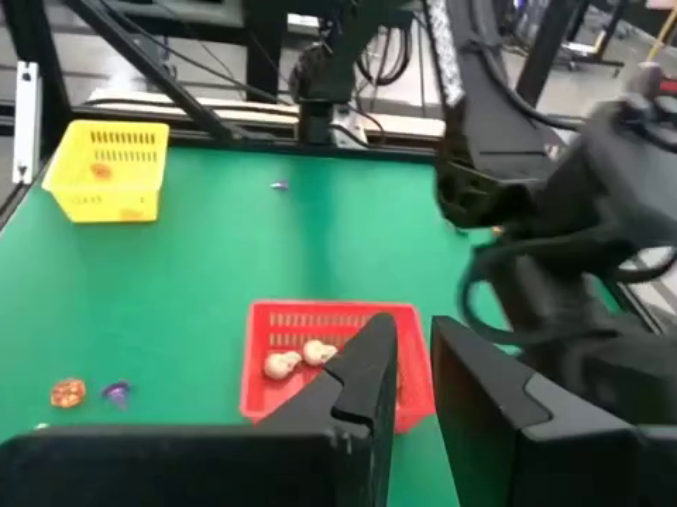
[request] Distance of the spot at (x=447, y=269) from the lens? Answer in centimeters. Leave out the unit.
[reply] 56.6
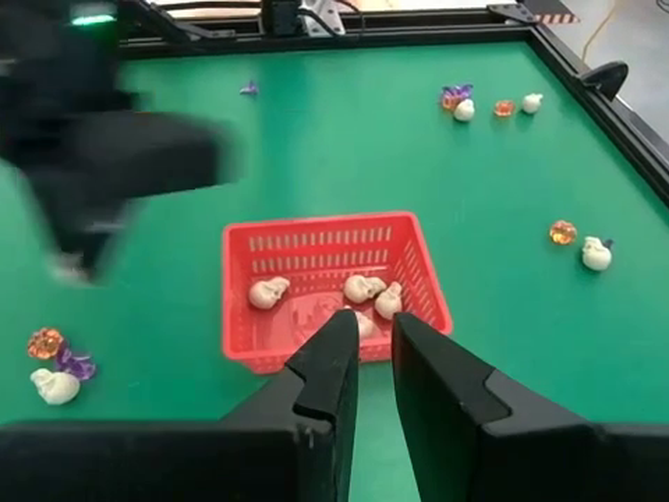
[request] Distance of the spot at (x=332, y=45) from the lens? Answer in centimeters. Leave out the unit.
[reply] 63.5
